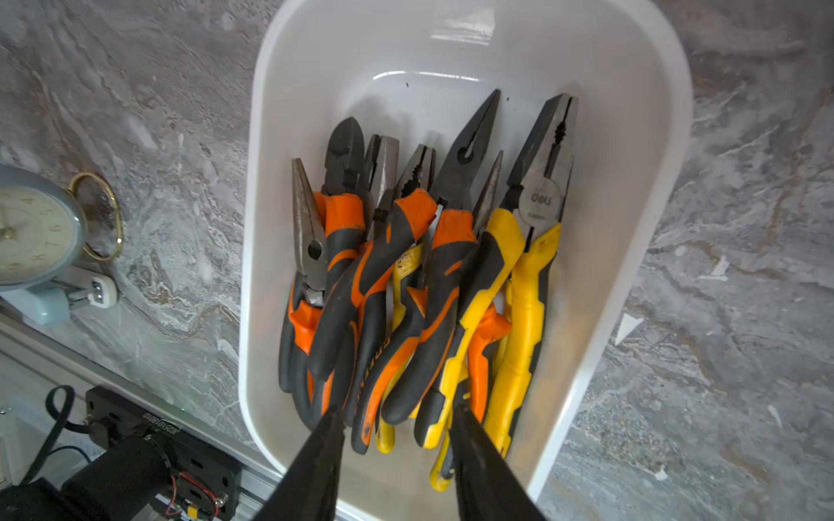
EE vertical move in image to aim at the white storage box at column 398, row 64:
Up.
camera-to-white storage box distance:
0.17 meters.
